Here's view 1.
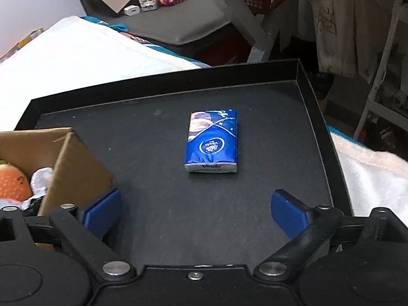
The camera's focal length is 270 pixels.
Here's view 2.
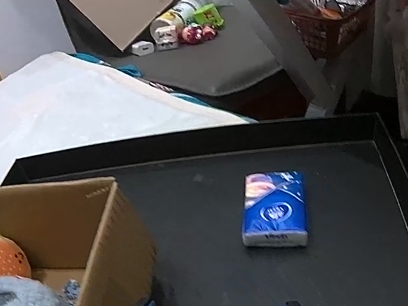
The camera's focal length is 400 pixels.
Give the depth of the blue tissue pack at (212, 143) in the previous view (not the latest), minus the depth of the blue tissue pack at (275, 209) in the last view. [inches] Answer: -2.4in
